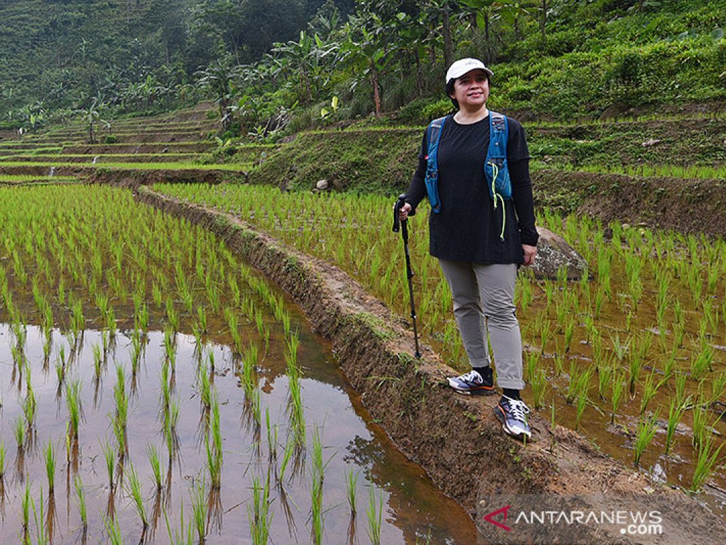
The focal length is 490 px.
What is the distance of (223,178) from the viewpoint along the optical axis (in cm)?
1240

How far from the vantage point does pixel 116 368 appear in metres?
2.51

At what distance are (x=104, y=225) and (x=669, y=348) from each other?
21.2ft

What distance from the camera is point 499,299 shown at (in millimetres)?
1636

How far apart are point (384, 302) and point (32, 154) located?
27.5 m

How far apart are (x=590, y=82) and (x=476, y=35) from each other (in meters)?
5.25

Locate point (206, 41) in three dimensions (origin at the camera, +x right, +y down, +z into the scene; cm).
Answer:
(-1162, -1707, 3580)

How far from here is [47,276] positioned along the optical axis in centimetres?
413

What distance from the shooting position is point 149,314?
3.39 meters

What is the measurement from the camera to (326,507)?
5.18 feet

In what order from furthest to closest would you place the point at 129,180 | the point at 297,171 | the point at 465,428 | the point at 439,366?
1. the point at 129,180
2. the point at 297,171
3. the point at 439,366
4. the point at 465,428

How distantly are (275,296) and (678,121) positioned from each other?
596 centimetres

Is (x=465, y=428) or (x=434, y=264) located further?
(x=434, y=264)

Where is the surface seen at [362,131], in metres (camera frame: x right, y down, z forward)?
(-0.02, -3.02, 10.46)

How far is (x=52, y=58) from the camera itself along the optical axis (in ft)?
158

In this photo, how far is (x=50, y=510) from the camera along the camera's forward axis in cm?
150

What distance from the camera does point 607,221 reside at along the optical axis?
18.1ft

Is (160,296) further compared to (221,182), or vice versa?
(221,182)

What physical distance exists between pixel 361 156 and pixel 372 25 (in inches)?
216

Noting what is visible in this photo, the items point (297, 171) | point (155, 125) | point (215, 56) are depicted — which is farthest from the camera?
point (215, 56)

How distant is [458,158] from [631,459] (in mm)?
1162

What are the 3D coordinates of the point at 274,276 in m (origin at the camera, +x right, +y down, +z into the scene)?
(-0.80, 0.03, 4.37)

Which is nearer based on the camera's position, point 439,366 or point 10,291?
point 439,366
